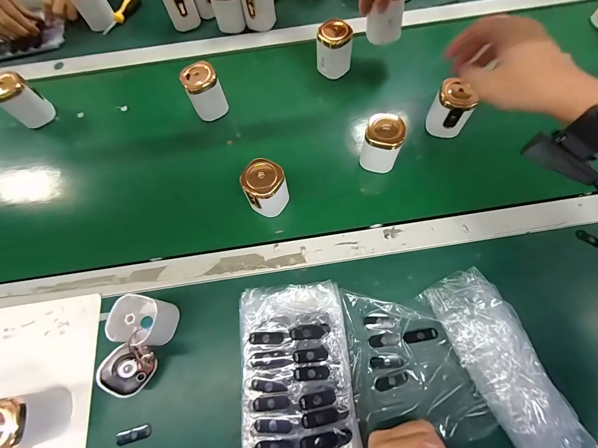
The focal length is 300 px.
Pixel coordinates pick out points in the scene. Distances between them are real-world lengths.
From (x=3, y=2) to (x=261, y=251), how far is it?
0.68m

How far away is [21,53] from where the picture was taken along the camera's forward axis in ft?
2.03

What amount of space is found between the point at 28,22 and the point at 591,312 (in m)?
1.08

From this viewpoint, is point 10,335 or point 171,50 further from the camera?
point 171,50

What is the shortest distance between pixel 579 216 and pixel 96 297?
0.69 m

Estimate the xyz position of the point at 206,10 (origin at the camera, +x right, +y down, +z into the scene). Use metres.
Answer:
(-0.185, -0.429, 0.611)

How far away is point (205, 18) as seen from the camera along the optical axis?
2.041ft

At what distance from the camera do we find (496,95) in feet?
1.04

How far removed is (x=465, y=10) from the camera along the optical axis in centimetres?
58.7

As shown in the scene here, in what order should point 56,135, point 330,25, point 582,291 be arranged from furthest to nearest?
1. point 56,135
2. point 330,25
3. point 582,291

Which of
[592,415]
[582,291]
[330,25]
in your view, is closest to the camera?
[592,415]

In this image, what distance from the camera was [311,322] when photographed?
365 mm

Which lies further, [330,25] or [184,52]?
[184,52]

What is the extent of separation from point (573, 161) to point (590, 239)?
0.20m

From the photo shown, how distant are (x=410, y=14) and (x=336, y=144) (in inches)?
11.15

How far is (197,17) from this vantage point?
2.010 feet

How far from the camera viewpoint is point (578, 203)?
0.43 m

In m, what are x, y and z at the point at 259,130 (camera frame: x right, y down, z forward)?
(-0.082, -0.199, 0.643)

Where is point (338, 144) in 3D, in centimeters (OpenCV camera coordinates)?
(8.9, -17.6, 66.7)

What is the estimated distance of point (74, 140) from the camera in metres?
0.58

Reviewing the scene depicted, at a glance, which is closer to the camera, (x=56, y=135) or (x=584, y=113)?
(x=584, y=113)

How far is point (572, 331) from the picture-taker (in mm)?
393

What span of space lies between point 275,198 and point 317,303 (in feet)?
0.56
